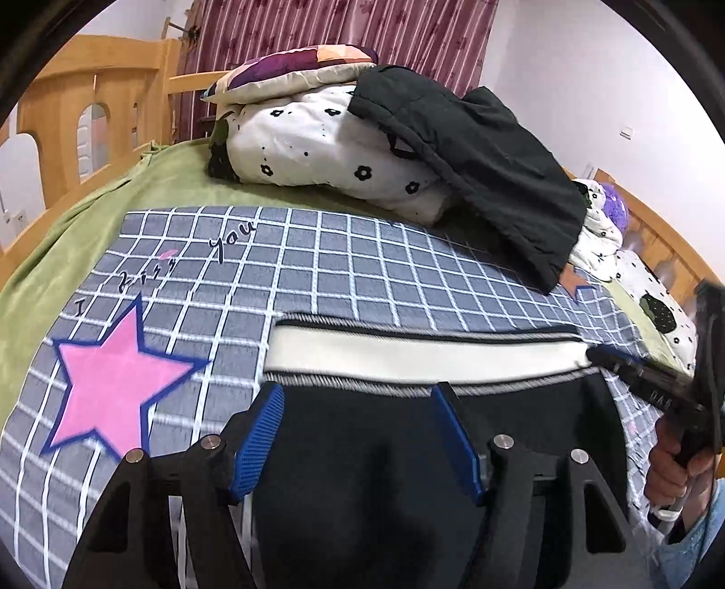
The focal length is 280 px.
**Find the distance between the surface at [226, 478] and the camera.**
Its depth is about 0.06 m.

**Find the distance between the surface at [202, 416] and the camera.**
Its depth is about 0.17 m.

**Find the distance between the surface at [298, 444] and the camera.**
Its depth is about 0.14 m.

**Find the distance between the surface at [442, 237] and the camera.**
Its depth is about 0.45 m.

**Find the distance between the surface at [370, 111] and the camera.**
Its depth is about 0.35 m.

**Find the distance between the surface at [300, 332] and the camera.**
Its depth is about 0.18 m.

